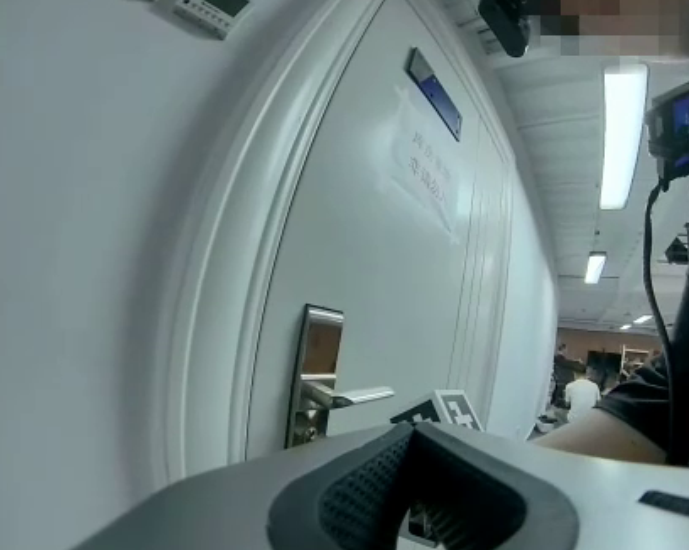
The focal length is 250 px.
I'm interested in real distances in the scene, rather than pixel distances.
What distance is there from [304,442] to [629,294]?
17.563ft

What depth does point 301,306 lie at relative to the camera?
14.99 inches

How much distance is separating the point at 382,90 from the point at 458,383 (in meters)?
0.844

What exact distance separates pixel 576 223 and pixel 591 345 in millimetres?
3147

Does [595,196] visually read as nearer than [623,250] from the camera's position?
Yes

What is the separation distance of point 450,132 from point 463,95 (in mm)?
244

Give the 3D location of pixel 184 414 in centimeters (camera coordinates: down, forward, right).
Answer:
(14.4, 24.7, -18.2)

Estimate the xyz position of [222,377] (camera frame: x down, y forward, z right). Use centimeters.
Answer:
(11.8, 29.2, -15.1)

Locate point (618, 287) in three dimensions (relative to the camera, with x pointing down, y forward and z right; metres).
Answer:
(0.092, 2.620, 4.365)

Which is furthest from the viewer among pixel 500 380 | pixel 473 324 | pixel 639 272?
pixel 639 272

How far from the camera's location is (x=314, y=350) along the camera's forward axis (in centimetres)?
38.1

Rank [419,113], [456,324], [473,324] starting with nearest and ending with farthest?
[419,113] < [456,324] < [473,324]

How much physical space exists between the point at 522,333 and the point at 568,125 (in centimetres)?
141.6

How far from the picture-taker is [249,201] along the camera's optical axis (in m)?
0.314

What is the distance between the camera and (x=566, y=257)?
8.279 feet

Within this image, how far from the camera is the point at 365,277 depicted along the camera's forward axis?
465 millimetres

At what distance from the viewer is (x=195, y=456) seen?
9.79 inches

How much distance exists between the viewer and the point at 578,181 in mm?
1434

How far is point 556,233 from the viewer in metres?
2.186

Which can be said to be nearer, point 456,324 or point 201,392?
point 201,392

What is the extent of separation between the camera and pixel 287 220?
0.369 meters

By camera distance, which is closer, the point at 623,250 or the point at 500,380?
the point at 500,380

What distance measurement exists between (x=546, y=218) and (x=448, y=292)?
2274 mm
